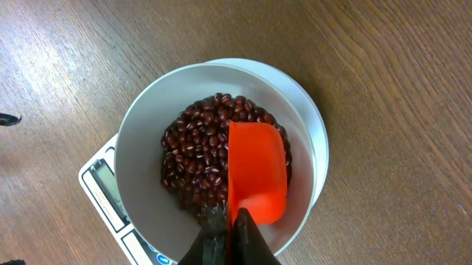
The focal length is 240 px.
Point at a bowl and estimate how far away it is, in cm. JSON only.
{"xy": [166, 225], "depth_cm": 16.1}
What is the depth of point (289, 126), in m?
0.148
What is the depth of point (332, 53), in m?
0.201
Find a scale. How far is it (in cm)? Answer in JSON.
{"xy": [97, 180], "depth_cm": 23.1}
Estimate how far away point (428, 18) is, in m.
0.185
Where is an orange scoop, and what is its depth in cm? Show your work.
Position in the image: (256, 157)
Edge pixels: (228, 172), (285, 172)
Span in the image = 285 − 228 = 57 px
Actual span ≈ 2.6 cm
Depth = focal length × actual span / span in the image = 240 × 2.6 / 57 = 10.9 cm
